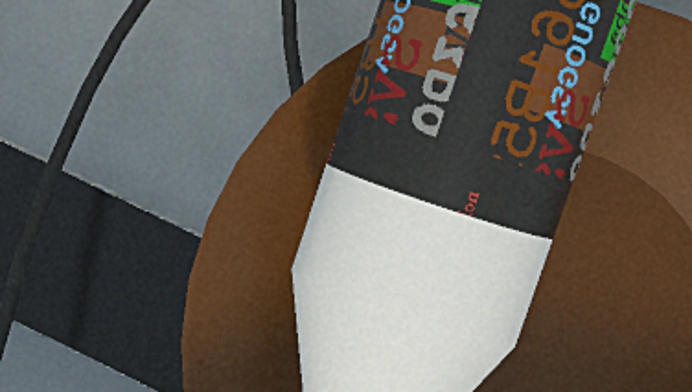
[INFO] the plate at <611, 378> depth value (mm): 455
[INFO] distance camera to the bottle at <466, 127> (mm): 349
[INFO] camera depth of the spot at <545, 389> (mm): 453
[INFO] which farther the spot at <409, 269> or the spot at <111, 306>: spot at <111, 306>
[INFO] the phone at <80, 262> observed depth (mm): 553
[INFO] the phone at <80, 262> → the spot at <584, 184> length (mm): 239
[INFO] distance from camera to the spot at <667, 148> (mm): 447
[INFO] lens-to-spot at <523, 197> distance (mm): 356
